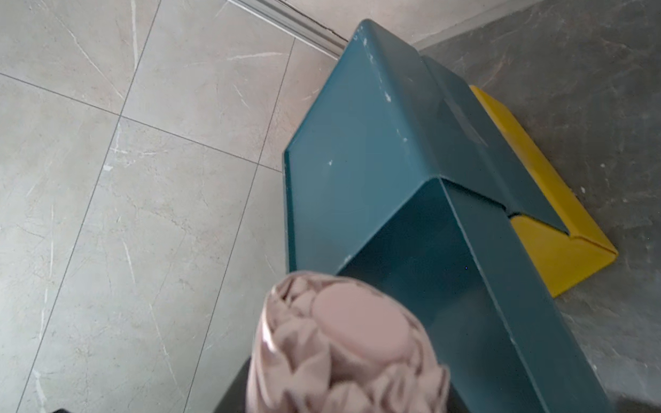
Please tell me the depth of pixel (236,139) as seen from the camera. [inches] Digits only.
28

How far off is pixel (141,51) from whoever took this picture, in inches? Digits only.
25

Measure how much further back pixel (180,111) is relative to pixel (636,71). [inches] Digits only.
14

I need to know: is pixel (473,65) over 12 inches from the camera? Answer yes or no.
yes

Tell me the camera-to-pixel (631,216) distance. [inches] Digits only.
12

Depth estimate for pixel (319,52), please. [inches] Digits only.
30

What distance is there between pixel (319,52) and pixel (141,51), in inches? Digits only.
14

